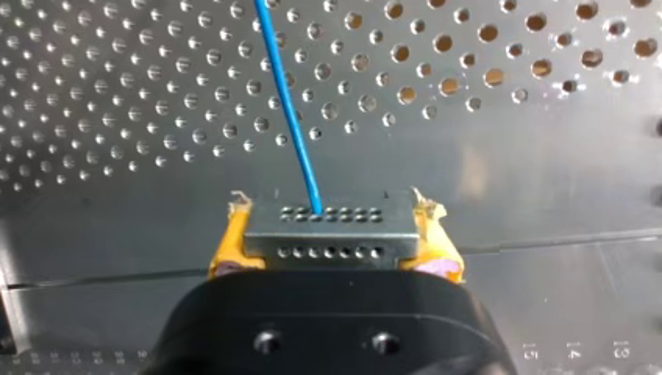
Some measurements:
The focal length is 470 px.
- whether the connector at (x=323, y=230) is farther from the viewer than the spot at (x=428, y=353)
Yes or no?
= yes
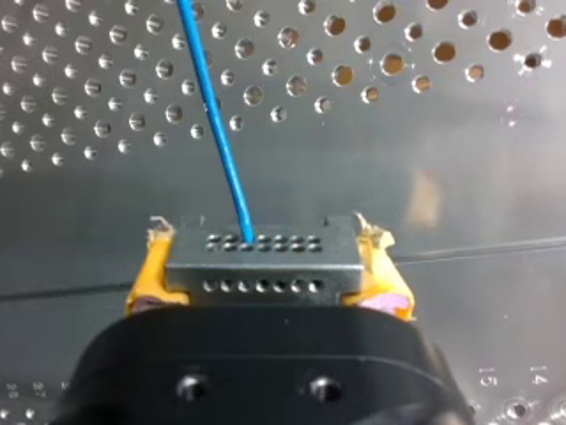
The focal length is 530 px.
- whether the grey connector at (x=260, y=261) is farther from the viewer than the spot at (x=271, y=124)
Yes or no?
= no
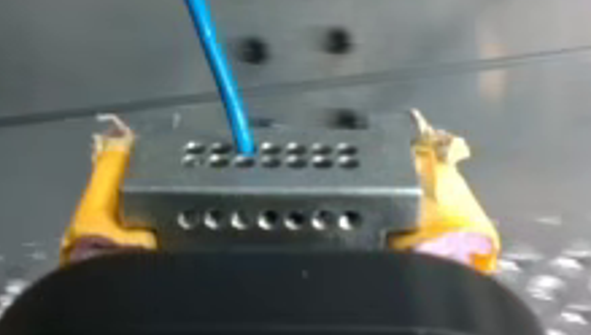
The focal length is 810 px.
- whether the spot at (x=103, y=325) is farther from the viewer than the connector at (x=263, y=195)
Yes or no?
= no
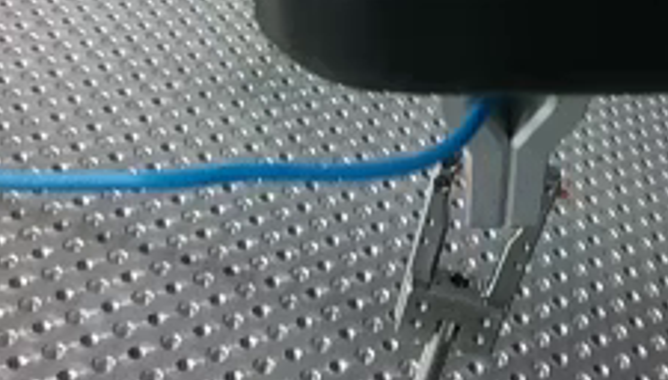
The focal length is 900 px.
- whether the spot at (x=173, y=143) is farther from the viewer than the spot at (x=586, y=146)
Yes or no?
= no
